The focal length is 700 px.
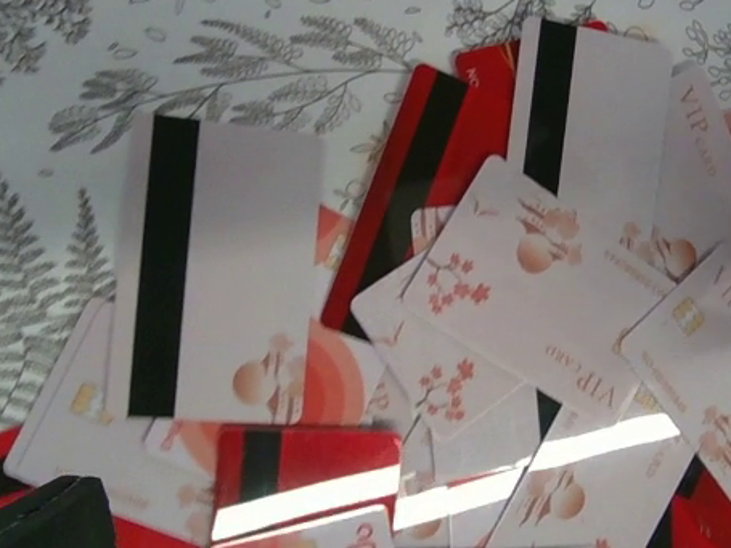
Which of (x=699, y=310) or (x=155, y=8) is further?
(x=699, y=310)

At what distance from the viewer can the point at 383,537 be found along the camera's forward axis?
216mm

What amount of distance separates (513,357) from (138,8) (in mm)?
151

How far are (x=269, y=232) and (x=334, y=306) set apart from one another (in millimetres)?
29

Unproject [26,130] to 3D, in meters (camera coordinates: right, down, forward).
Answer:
(-0.091, -0.039, 0.196)

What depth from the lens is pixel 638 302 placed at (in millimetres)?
225

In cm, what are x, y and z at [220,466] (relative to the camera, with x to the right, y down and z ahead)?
(-4.1, 5.6, 20.6)

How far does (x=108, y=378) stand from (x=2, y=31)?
0.098m

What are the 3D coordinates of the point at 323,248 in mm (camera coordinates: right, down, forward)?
(-12, -8, 210)

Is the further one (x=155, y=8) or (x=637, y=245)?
(x=637, y=245)

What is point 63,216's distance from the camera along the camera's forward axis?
0.199 m

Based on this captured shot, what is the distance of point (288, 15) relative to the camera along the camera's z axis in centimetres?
20.6

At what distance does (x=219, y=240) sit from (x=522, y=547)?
138 millimetres

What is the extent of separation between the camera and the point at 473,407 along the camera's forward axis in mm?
219

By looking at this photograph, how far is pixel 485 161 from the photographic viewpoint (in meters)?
0.213

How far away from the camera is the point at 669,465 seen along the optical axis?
0.763ft

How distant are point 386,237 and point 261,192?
0.129 feet

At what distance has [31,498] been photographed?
0.087 meters

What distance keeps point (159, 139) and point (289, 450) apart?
0.098 meters

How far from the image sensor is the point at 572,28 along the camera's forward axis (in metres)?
0.215

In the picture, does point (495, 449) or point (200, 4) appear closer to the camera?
point (200, 4)
